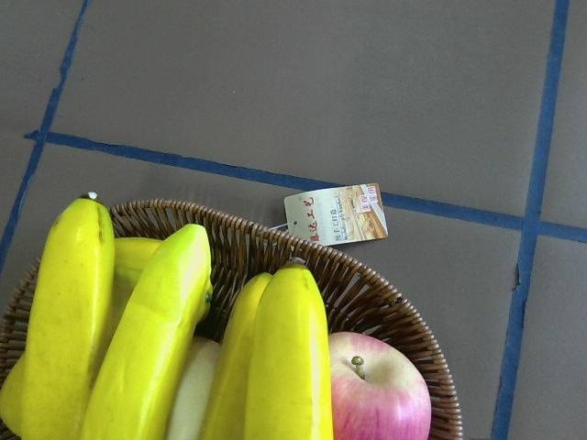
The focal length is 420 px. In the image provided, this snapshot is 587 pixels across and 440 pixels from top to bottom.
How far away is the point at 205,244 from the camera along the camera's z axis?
245 mm

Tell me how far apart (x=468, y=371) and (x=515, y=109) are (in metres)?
0.193

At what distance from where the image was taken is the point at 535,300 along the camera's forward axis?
291 mm

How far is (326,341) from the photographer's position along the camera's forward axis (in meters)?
0.209

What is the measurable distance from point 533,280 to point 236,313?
20.4cm

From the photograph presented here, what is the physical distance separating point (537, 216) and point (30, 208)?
0.401 metres

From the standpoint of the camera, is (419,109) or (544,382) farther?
(419,109)

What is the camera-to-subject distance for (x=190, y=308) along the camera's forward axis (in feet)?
0.738

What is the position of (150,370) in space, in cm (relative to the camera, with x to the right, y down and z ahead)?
(-6.9, 7.3, 20.4)

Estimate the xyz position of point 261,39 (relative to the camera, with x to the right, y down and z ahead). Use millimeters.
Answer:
(-28, -151, 357)

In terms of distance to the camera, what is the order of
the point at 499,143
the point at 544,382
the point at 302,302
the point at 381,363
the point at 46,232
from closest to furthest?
1. the point at 302,302
2. the point at 381,363
3. the point at 544,382
4. the point at 499,143
5. the point at 46,232

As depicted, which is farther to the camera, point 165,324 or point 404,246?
point 404,246

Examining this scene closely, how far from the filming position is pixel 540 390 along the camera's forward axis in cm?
28.0

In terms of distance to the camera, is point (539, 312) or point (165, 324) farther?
point (539, 312)

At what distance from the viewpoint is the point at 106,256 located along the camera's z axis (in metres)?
0.237

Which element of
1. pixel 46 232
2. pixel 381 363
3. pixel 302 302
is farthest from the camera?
pixel 46 232

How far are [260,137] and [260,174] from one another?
0.104 ft

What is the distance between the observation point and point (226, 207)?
13.17 inches

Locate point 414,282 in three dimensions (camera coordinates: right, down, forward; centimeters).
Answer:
(8.6, 4.6, 30.4)

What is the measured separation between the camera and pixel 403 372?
9.14 inches

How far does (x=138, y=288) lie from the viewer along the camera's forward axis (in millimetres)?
224

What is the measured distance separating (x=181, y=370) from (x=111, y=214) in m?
0.132

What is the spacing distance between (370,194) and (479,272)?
9.4 centimetres
